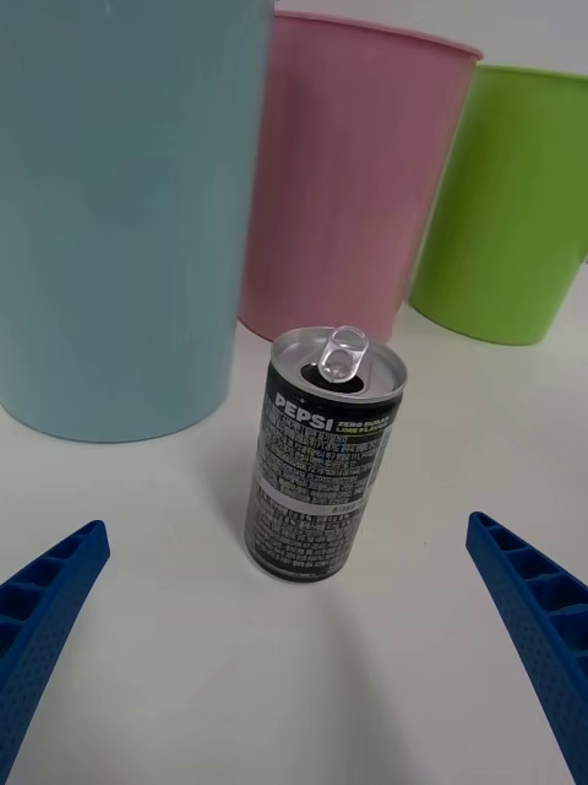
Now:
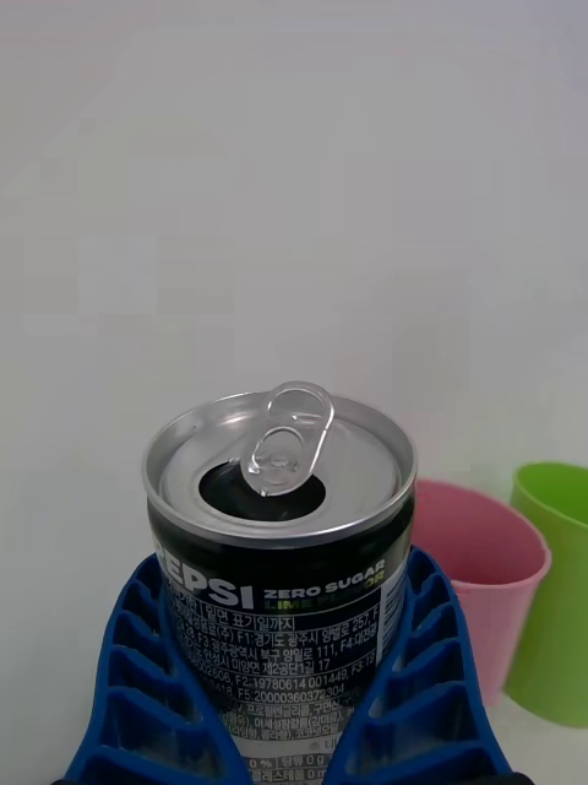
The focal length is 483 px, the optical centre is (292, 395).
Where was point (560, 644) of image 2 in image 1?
[497, 241]
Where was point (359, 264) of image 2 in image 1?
out of view
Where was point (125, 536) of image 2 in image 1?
out of view
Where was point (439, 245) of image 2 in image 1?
out of view
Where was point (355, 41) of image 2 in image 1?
out of view
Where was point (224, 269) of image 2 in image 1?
out of view
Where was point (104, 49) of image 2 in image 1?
out of view
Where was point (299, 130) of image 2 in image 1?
out of view
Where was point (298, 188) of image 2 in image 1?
out of view
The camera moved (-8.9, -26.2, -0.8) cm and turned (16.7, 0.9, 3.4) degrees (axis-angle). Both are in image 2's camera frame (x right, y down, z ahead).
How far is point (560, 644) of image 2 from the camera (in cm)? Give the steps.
Same point in image 1: (497, 241)
Lens distortion: small
Corrected for the turn = (497, 241) rotated by (-16.7, -0.9, -3.4) degrees = (473, 376)
Parallax in y = 376 − 644 = -268 px
Pixels from centre = 376 − 395 = -19 px
Depth = (focal length × move down − pixels from centre × move ahead) / parallax = (483 × (-26.2) − (-19) × (-0.8)) / (-268) = (-12654.6 − 15.2) / (-268) = -12669.8 / (-268) = 47.3 cm
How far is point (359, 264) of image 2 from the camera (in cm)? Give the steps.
Same point in image 1: out of view, so can't triangulate
Depth ≈ 38.9 cm
